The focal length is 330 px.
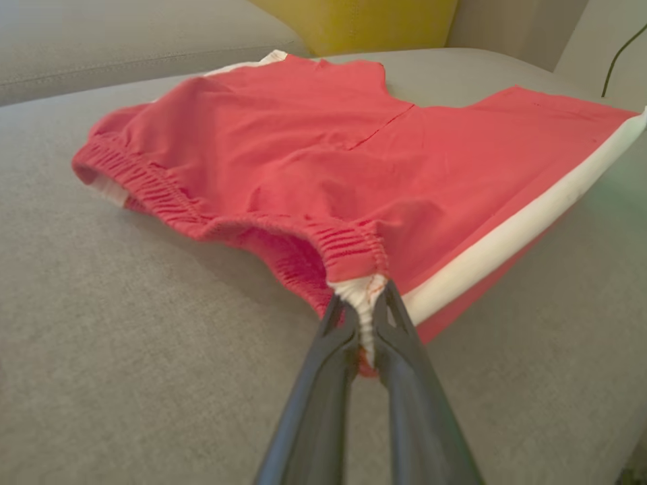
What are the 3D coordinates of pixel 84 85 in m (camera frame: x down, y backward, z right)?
(-0.202, -0.455, -0.305)

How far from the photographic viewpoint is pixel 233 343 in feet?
0.500

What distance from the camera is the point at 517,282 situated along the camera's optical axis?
19.1 centimetres

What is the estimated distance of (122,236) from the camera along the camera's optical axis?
18.7 centimetres

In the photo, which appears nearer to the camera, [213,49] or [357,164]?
[357,164]

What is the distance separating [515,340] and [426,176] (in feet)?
0.381

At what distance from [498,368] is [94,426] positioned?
0.179m

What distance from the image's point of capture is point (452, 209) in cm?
18.4

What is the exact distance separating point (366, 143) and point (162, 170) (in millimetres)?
134

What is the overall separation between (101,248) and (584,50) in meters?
1.050

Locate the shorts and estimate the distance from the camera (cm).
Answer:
(351,154), 21.2 cm

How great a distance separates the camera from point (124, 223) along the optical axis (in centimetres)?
19.3

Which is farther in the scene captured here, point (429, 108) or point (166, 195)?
point (429, 108)

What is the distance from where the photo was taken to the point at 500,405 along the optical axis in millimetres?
147

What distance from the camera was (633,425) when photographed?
0.156 m

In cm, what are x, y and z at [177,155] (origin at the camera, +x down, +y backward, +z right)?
(-4.7, -19.2, -7.9)

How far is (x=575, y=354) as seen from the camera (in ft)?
0.556

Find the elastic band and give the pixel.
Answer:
(364, 303)

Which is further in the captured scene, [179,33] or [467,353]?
[179,33]
